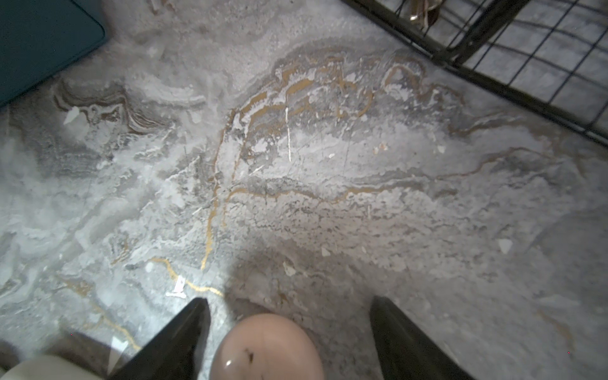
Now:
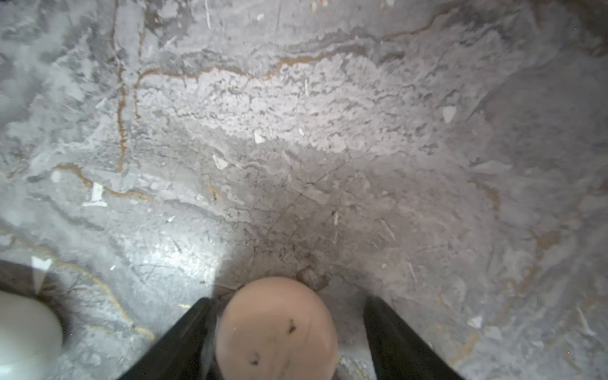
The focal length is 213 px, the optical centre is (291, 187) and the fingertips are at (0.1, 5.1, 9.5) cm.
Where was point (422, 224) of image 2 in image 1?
[488, 353]
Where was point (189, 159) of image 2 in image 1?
[262, 264]
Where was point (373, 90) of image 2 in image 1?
[430, 219]
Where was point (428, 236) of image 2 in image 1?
[496, 368]
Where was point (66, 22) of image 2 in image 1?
[182, 151]
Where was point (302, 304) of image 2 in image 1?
out of view
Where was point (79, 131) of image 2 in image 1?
[175, 231]
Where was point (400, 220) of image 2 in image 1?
[465, 346]
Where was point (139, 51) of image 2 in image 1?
[232, 174]
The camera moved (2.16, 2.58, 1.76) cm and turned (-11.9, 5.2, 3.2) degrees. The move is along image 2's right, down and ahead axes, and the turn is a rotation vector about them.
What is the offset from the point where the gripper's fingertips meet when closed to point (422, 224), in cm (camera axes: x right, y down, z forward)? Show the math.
In image 1: (488, 353)
Lens distortion: small, but non-square pixels can throw off triangulation
Depth ~ 9.1 cm
Right of the camera = (x - centre x) * depth / focal length = (422 - 291) * 9.1 / 213 = 5.6 cm
Down from the camera = (y - centre y) * depth / focal length = (224 - 187) * 9.1 / 213 = 1.6 cm
From the fingertips = (right, down, depth) - fingertips = (5.6, 1.6, 9.1) - (0.1, 5.1, 9.5) = (5.5, -3.5, -0.4) cm
If I closed now, would that point be between the fingertips? no
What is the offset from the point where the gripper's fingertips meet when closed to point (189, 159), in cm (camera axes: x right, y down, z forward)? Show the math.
In image 1: (262, 264)
Lens distortion: small, but non-square pixels can throw off triangulation
Depth ~ 9.3 cm
Right of the camera = (x - centre x) * depth / focal length = (189 - 291) * 9.3 / 213 = -4.5 cm
Down from the camera = (y - centre y) * depth / focal length = (159 - 187) * 9.3 / 213 = -1.2 cm
From the fingertips = (right, down, depth) - fingertips = (-4.5, -1.2, 9.3) - (0.1, 5.1, 9.5) = (-4.6, -6.3, -0.2) cm
If I closed now, would that point be between the fingertips? no
